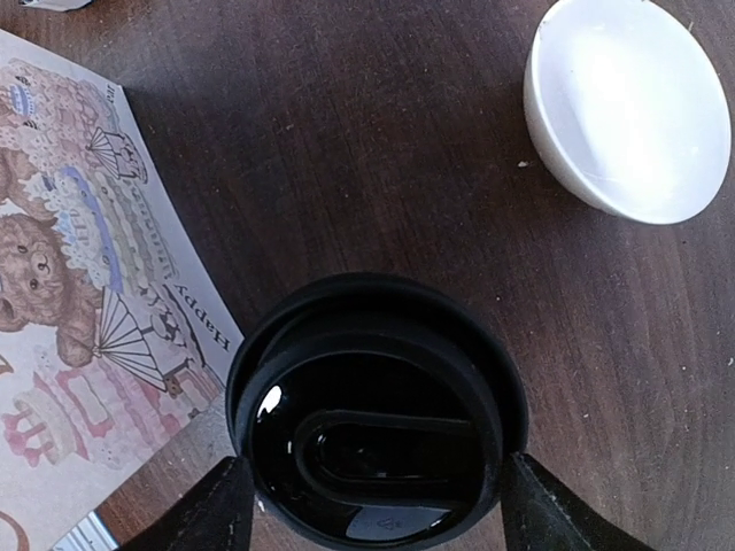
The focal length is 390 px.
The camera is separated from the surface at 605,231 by 201 mm.
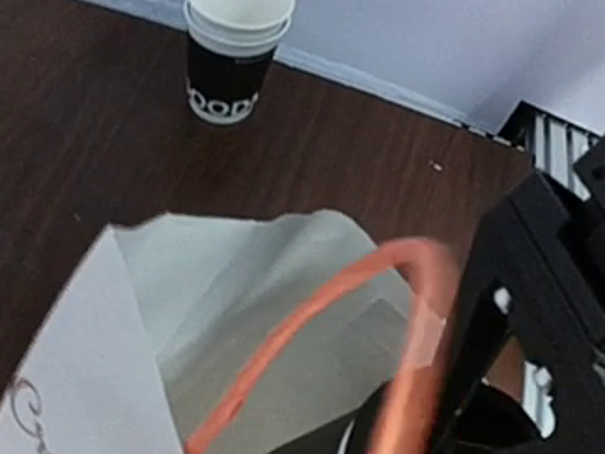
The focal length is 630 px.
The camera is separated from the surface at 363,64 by 689 mm.
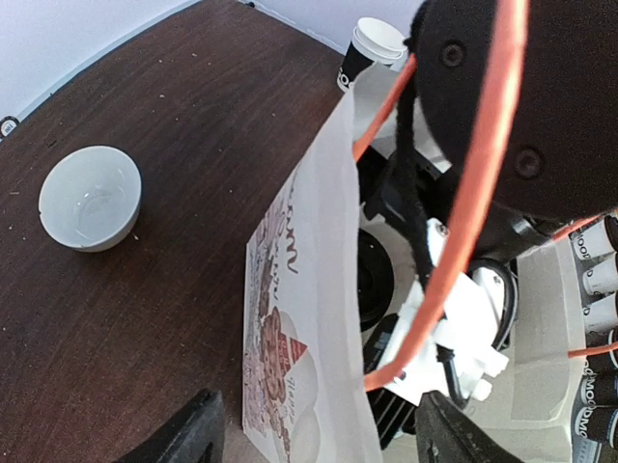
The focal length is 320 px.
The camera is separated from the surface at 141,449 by 56 mm.
